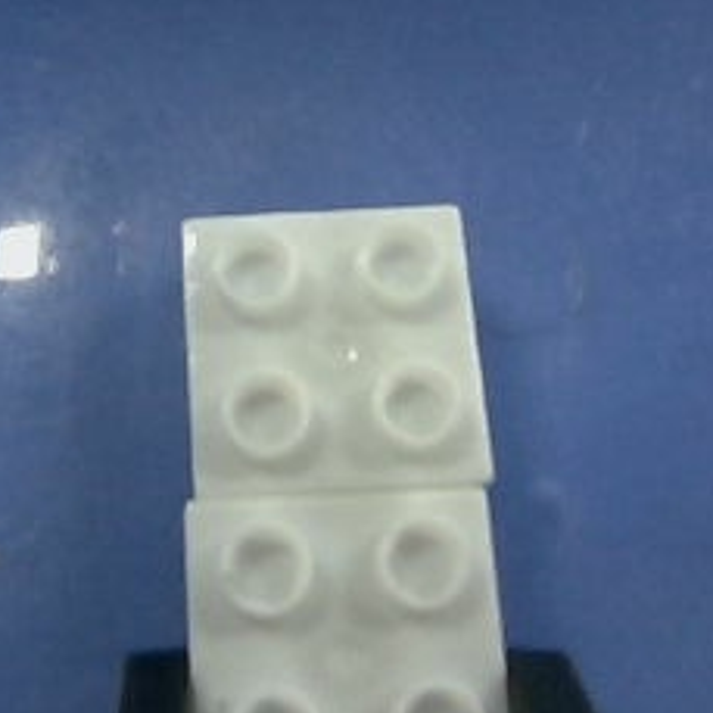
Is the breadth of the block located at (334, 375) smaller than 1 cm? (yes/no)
no
